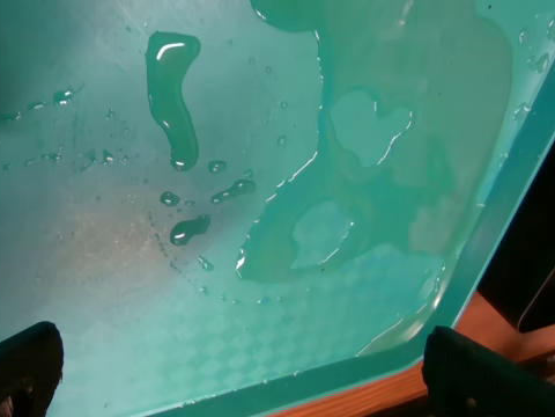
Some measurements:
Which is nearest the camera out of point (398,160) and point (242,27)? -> Point (242,27)
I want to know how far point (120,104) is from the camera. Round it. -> 0.13m
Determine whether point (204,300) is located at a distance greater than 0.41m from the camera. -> Nope
